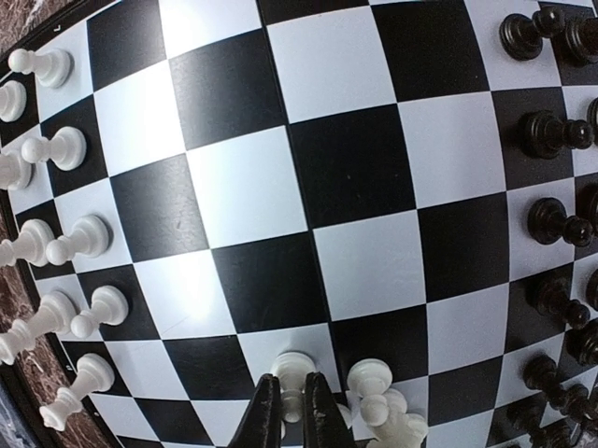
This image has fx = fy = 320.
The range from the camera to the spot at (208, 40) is 8.5cm.
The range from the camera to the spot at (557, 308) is 7.9cm.
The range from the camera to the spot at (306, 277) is 9.8cm.
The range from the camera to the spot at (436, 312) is 9.6cm.
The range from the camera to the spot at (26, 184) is 10.1cm.
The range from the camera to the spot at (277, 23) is 8.2cm.
